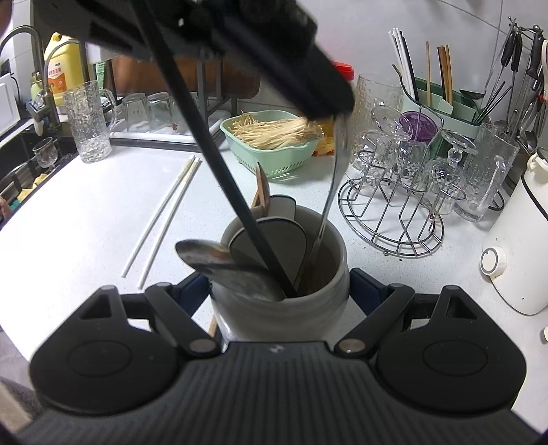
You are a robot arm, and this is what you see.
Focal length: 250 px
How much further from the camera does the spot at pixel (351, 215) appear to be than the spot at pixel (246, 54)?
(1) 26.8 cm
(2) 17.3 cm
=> 1
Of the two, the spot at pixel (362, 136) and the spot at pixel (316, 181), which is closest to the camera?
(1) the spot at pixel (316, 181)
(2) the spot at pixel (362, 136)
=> 2
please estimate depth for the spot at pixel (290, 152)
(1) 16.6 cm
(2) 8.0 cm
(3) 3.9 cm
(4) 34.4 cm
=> 4
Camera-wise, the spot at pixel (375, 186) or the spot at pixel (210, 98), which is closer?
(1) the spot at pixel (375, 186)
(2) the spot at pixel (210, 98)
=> 1
